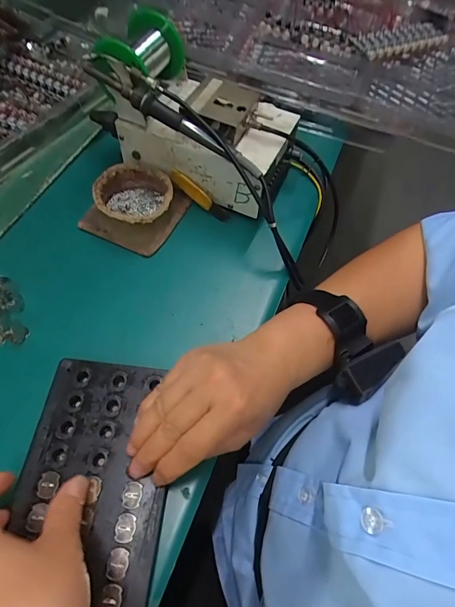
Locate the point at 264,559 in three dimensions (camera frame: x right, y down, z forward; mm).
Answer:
(26, 181, 267)

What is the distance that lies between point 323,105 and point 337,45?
11.3 centimetres

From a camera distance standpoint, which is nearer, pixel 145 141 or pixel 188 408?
pixel 188 408

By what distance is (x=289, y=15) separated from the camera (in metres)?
0.592

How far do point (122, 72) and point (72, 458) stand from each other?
354mm

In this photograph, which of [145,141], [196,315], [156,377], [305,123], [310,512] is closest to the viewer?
[310,512]

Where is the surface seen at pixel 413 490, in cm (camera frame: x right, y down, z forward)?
(8.6, 8.6, 17.4)

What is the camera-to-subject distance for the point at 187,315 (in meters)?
0.377

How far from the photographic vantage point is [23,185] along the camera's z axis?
445mm

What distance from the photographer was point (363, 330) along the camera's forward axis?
1.086ft

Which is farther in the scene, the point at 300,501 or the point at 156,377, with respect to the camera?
the point at 156,377

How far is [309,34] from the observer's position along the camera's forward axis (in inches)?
21.54

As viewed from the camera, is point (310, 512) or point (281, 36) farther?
point (281, 36)

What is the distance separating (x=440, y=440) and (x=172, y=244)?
316mm

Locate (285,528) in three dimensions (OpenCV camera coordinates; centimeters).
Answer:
(4.1, 15.9, 26.7)

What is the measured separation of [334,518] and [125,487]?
159 mm

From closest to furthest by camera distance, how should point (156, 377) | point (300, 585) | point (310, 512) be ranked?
point (300, 585)
point (310, 512)
point (156, 377)

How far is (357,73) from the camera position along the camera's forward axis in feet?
1.693

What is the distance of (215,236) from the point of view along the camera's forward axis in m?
0.436

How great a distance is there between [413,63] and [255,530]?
1.980 feet

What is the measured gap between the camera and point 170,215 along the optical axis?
0.430 meters

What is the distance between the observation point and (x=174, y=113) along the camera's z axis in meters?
0.374

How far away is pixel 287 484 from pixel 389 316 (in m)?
0.168
